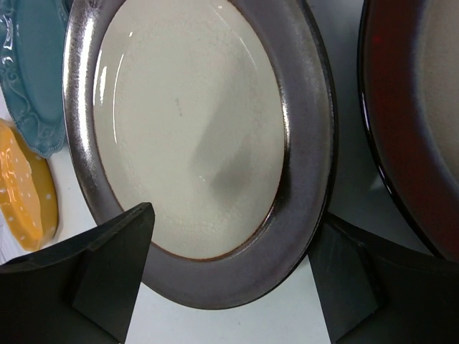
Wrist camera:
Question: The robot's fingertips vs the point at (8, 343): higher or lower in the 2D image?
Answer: higher

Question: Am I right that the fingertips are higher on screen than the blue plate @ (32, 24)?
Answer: no

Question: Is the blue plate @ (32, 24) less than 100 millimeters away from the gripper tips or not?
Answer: no

